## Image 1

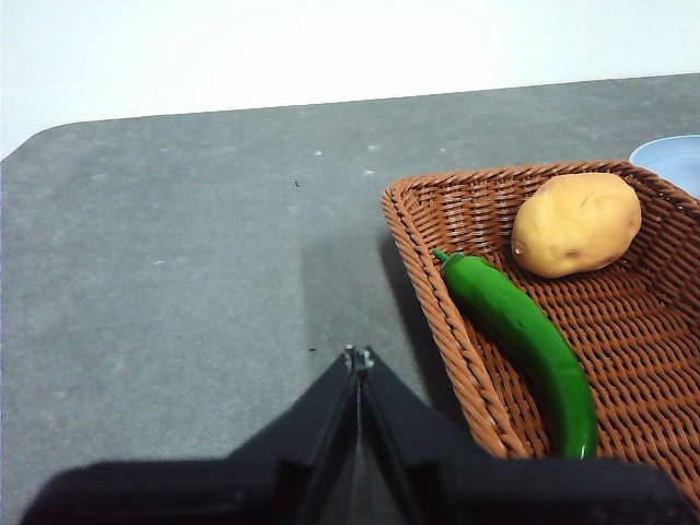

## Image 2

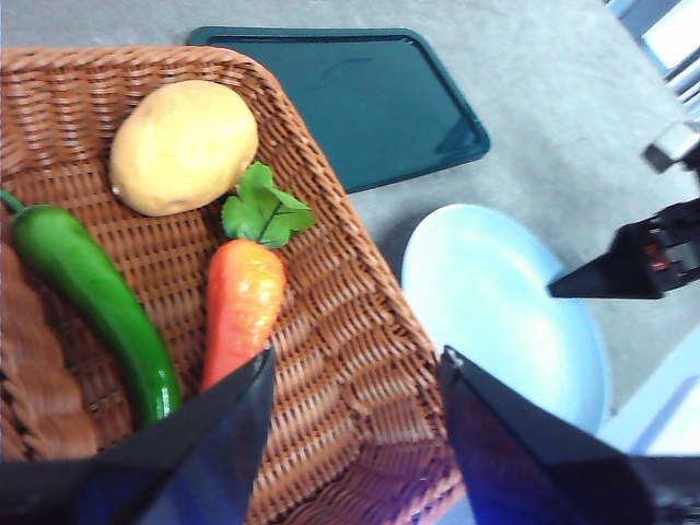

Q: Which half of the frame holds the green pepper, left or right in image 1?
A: right
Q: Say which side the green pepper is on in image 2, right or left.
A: left
